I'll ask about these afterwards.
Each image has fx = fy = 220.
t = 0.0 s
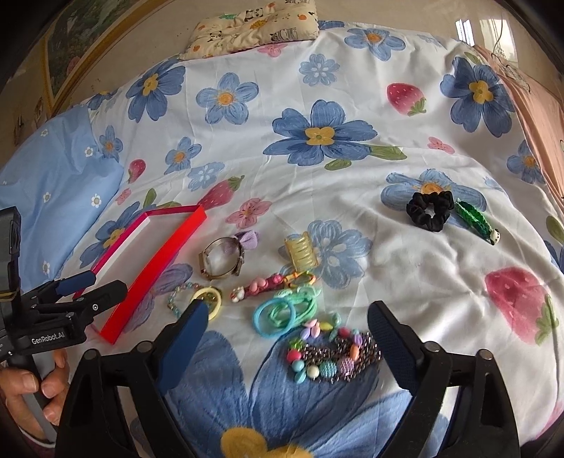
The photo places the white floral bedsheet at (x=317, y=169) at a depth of 399 millimeters.
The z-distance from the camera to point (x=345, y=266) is 229 millimeters.
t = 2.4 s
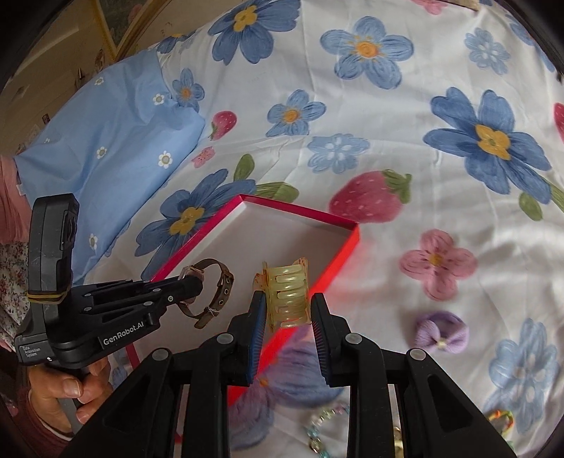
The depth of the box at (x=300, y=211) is 279 millimeters.
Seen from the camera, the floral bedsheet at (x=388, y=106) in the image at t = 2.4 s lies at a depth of 333 millimeters.
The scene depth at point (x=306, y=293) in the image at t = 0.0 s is 195 millimeters.
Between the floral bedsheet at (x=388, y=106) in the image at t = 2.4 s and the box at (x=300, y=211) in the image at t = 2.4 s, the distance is 298 millimeters.
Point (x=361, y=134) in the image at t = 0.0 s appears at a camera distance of 466 millimeters.
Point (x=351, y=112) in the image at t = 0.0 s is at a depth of 500 millimeters.
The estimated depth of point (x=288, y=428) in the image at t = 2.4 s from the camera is 123 millimeters.
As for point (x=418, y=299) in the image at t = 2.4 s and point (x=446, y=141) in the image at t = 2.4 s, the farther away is point (x=446, y=141) in the image at t = 2.4 s.
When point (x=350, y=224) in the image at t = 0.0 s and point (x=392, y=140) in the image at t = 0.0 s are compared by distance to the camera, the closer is point (x=350, y=224) in the image at t = 0.0 s.
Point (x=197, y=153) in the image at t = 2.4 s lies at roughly 555 millimeters from the camera.
